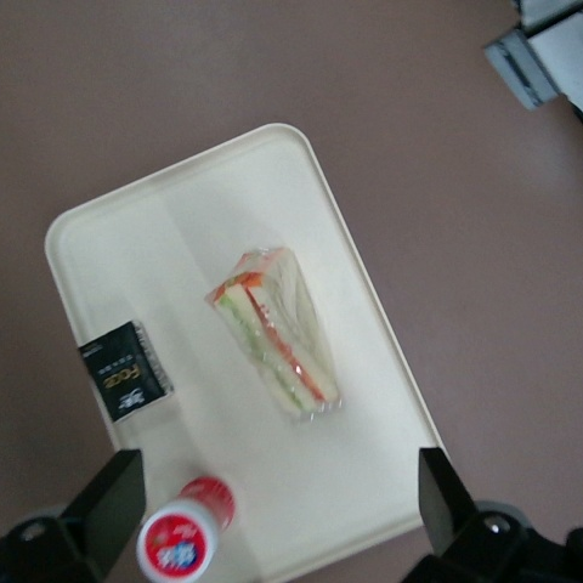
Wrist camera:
If the gripper moved sideways into the red-capped bottle near (182, 541), which side of the gripper, left or right, would trail behind the contact, as the camera sees it?
A: left
B: right
B
Which way, right or left in the camera view, would the sandwich near (276, 345) need to slide to close the horizontal gap with the red-capped bottle near (182, 541)?
A: left
B: right
A
